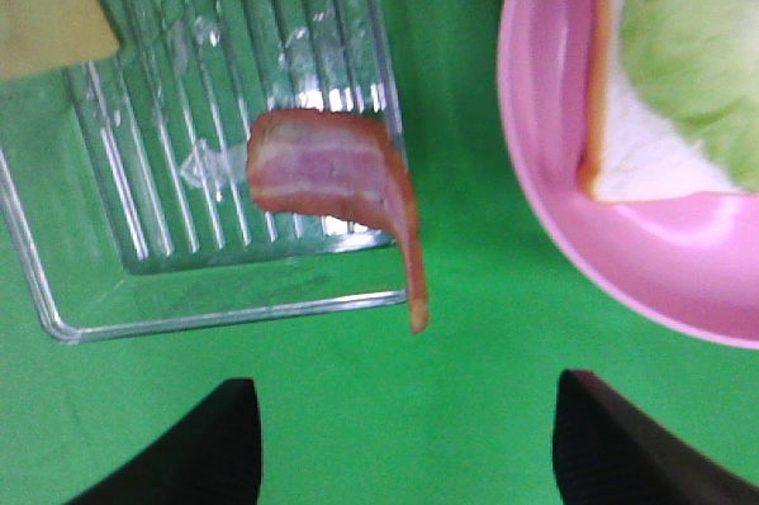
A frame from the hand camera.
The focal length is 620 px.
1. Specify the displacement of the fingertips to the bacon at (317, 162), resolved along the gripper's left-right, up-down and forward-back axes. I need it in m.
left by 0.031m; up by 0.020m; forward by 0.136m
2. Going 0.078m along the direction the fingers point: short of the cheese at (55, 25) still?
yes
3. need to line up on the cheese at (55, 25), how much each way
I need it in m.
left by 0.115m; up by 0.069m
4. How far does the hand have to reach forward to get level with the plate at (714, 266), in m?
around 0.124m
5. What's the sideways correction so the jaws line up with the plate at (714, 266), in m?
right by 0.123m
